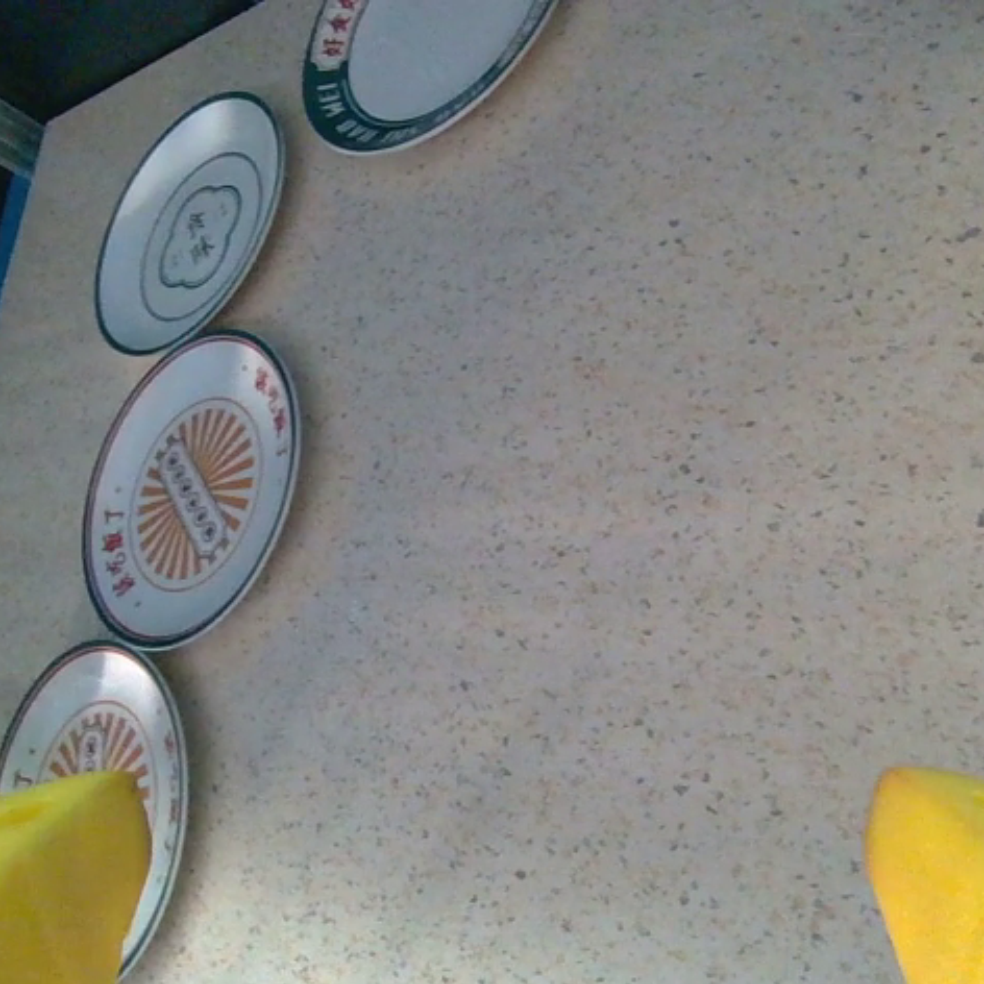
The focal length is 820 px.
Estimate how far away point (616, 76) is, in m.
0.37
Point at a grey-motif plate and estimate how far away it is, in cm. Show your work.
Position in the image: (186, 234)
Endpoints: (127, 351), (254, 96)
Apparent span = sqrt((254 - 127)**2 + (351 - 96)**2) = 285 px
Actual span ~ 17.8 cm
Distance = focal length * actual span / apparent span = 820 * 17.8 / 285 = 51.2 cm
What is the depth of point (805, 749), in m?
0.26
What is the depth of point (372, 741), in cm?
35.2
